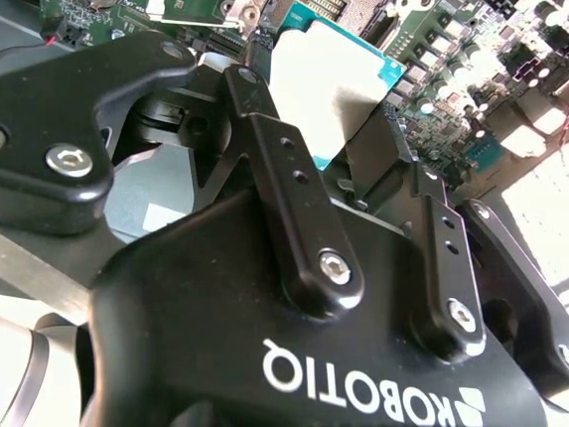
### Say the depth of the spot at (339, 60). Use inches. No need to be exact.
5 in

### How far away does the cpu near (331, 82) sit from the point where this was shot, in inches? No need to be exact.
5 in

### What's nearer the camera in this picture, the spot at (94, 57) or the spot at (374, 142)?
the spot at (94, 57)

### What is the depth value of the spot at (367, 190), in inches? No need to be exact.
5 in

